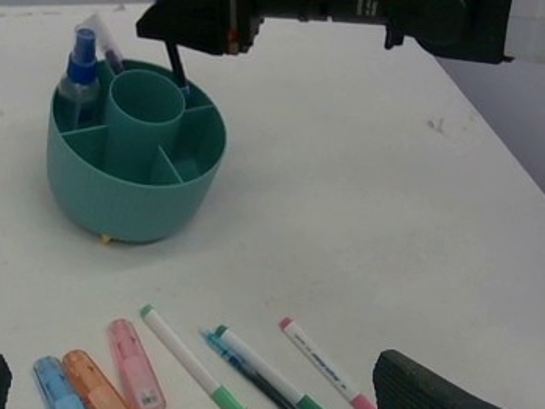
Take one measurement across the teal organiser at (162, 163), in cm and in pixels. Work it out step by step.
True span ≈ 15.0 cm
Opposite edges: (47, 152), (223, 152)
Span in the image = 223 - 47 = 176 px
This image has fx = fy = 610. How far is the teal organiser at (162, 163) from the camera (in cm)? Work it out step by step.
Distance from the camera = focal length * true span / span in the image = 610 * 15.0 / 176 = 52.0 cm
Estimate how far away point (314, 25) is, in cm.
83.7
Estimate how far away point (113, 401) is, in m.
0.46
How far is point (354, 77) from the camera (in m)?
0.80
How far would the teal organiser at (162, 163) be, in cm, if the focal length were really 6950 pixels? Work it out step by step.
Distance from the camera = focal length * true span / span in the image = 6950 * 15.0 / 176 = 592.3 cm
